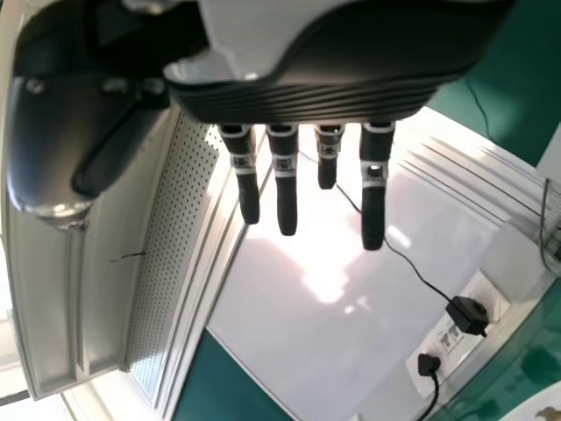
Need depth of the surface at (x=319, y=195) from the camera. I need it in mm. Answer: About 687 mm
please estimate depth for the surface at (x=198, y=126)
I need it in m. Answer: About 0.863 m
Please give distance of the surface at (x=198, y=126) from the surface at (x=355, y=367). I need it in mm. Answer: About 720 mm
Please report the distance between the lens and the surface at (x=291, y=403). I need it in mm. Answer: About 767 mm
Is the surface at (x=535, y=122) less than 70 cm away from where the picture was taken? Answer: Yes
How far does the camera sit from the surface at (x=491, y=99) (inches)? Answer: About 18.6 in
